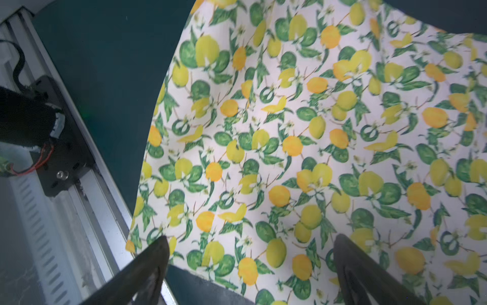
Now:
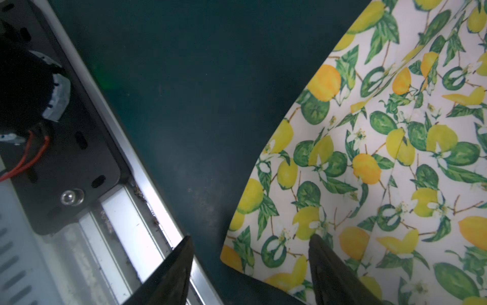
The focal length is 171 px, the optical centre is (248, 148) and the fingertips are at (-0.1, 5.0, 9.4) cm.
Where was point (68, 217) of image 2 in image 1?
[61, 187]
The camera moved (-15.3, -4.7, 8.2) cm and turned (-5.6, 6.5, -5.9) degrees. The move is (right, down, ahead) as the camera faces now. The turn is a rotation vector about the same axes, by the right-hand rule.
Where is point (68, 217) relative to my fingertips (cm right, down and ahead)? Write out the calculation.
Same point in image 1: (61, 187)
Lens distortion: small
Without the rotation = (61, 187) rotated by (5.6, -6.5, 5.9) degrees = (12, 151)
Parallax in y = 151 - 217 = -66 px
Pixels from centre = 151 - 148 = 3 px
Depth = (focal length * move down - pixels from centre * move ahead) / parallax = (171 * (-4.7) - 3 * 8.2) / (-66) = (-803.7 - 24.6) / (-66) = -828.3 / (-66) = 12.5 cm
Right of the camera ≈ -13.3 cm
Down from the camera ≈ 4.8 cm
From the fingertips = (right, down, depth) - fingertips = (-13.3, 4.8, 12.5) - (-0.1, 5.0, 9.4) = (-13.2, -0.2, 3.1) cm
Between the fingers? no
